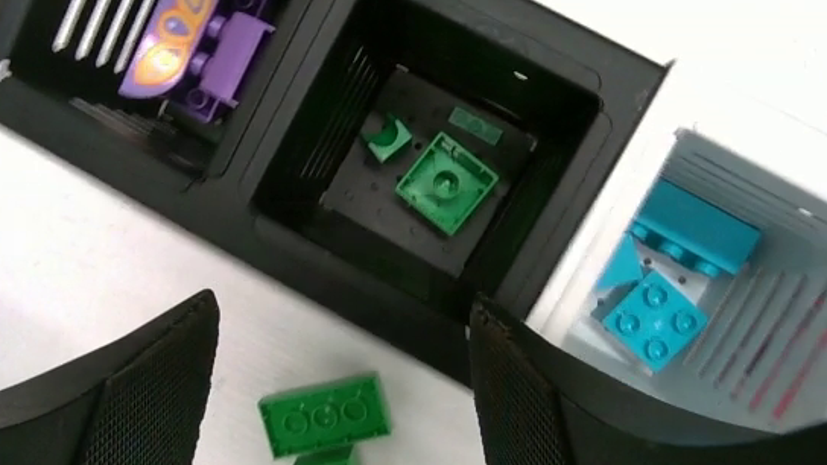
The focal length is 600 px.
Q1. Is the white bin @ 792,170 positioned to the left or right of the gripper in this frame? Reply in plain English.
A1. The white bin @ 792,170 lies to the gripper's right.

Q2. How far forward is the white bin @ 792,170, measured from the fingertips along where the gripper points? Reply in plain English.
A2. Along the tool axis, the white bin @ 792,170 sits beyond the tool tip by 1.3 inches.

